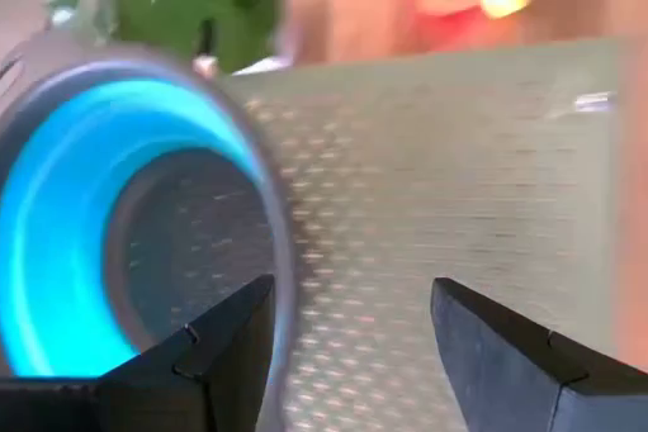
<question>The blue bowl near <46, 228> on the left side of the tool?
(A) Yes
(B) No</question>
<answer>A</answer>
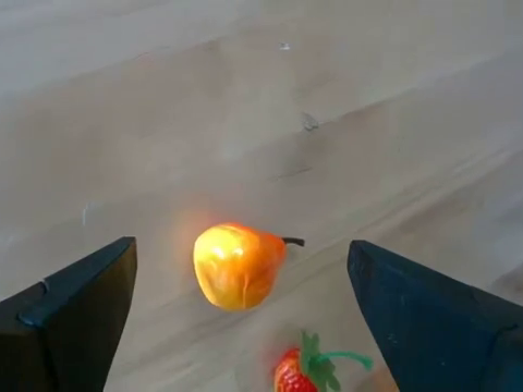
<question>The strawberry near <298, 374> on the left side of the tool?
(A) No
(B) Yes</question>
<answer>A</answer>
